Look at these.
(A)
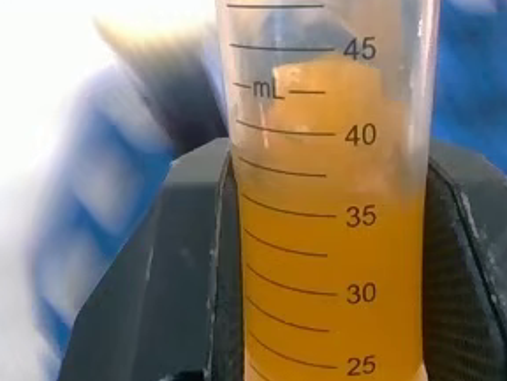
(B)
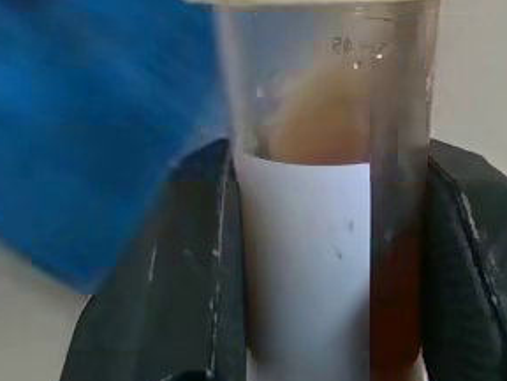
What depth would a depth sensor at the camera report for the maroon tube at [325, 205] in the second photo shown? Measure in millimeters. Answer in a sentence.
The scene depth at the maroon tube at [325, 205] in the second photo shown is 76 mm.
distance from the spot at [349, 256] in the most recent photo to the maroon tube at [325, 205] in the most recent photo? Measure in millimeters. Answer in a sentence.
Going straight from the spot at [349, 256] in the most recent photo to the maroon tube at [325, 205] in the most recent photo covers 6 mm.
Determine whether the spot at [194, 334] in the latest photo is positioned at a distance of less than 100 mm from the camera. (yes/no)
yes
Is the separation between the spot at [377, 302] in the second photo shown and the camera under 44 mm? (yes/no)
no
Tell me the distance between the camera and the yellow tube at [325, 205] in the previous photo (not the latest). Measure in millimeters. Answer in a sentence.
Judging by eye, the yellow tube at [325, 205] in the previous photo (not the latest) is 79 mm from the camera.
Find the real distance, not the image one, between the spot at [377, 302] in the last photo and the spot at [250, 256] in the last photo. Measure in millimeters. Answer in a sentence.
A string stretched from the spot at [377, 302] in the last photo to the spot at [250, 256] in the last photo would measure 15 mm.
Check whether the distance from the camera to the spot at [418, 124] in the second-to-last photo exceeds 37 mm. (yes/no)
yes
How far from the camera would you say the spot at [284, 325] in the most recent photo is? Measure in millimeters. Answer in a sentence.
The z-distance from the camera to the spot at [284, 325] in the most recent photo is 82 mm.
